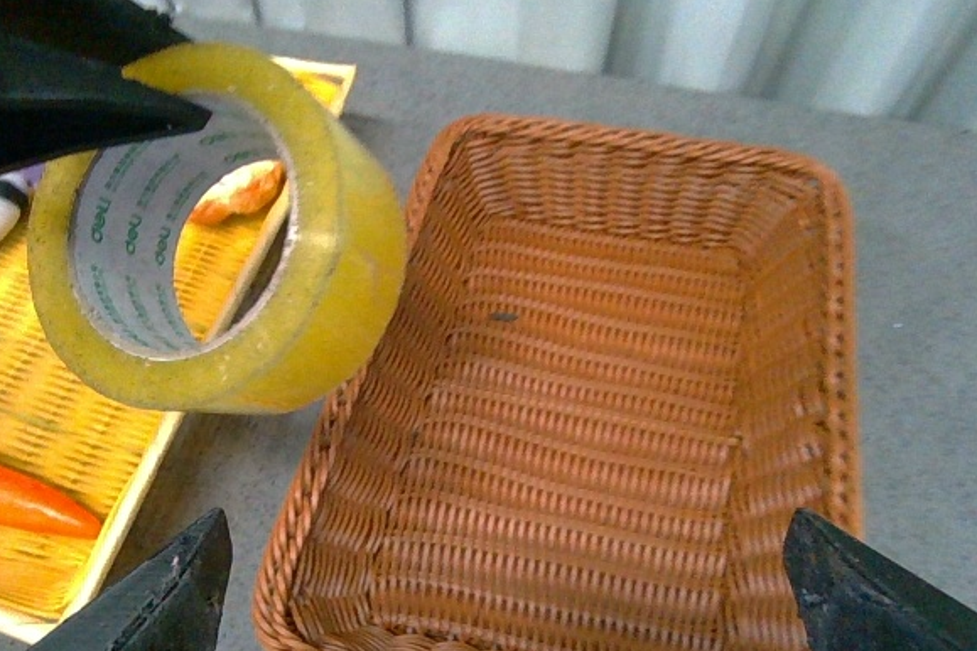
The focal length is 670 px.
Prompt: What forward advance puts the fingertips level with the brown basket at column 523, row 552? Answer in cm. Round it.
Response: 17 cm

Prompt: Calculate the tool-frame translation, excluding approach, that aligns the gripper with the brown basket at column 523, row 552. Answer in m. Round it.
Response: right 0.03 m, down 0.17 m

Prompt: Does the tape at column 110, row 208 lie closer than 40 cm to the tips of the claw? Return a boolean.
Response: true

